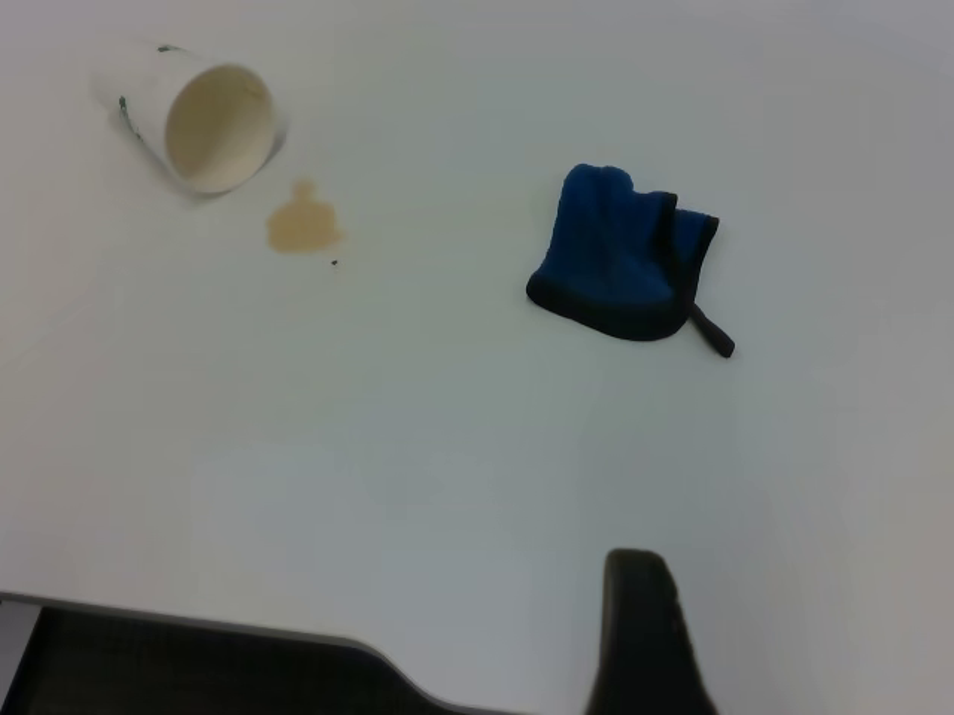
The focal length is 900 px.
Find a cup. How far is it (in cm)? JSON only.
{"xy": [203, 115], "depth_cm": 62.5}
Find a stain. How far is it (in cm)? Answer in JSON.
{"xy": [303, 227], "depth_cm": 61.9}
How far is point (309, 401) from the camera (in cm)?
54.6
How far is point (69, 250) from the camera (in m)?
0.614
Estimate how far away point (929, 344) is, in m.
0.554
